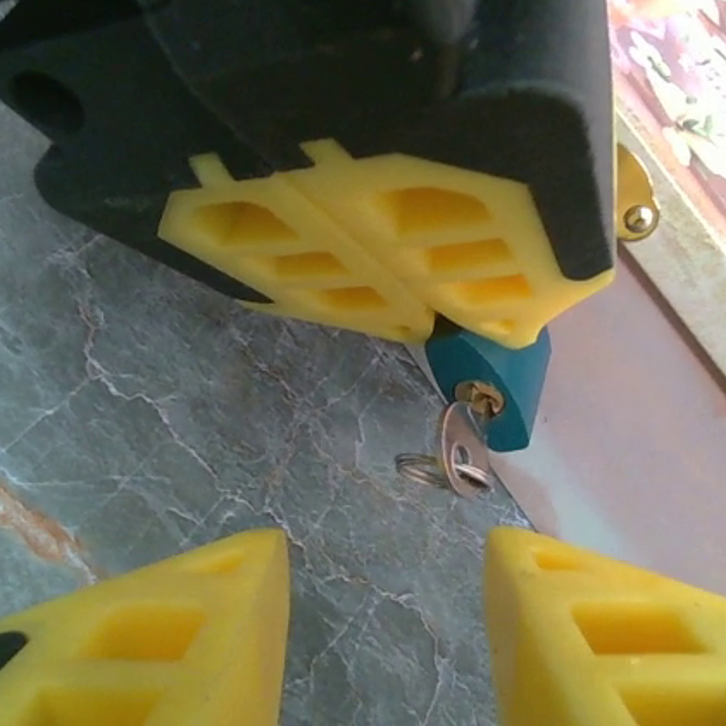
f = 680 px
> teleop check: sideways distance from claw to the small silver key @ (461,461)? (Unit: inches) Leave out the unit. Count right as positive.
0.4
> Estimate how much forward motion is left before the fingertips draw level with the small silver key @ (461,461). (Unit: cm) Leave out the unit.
1.5
